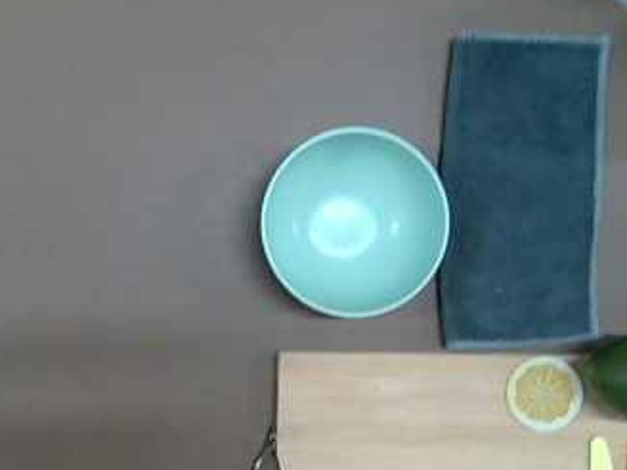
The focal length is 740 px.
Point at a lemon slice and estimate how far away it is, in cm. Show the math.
Position in the image: (541, 388)
Opposite edges: (507, 393), (582, 393)
Apparent span = 582 - 507 = 75 px
Physical span ≈ 5.8 cm
Distance from the camera = focal length · physical span / apparent span = 740 · 5.8 / 75 = 57.2 cm
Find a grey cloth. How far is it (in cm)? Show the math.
Position in the image: (526, 96)
Opposite edges: (516, 346), (526, 35)
Apparent span = √((526 - 516)² + (346 - 35)²) = 311 px
Physical span ≈ 24.0 cm
Distance from the camera = focal length · physical span / apparent span = 740 · 24.0 / 311 = 57.1 cm
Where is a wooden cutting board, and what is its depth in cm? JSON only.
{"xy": [402, 449], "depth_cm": 57.2}
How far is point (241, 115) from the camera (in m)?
0.57
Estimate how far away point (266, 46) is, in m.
0.57
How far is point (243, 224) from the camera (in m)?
0.57
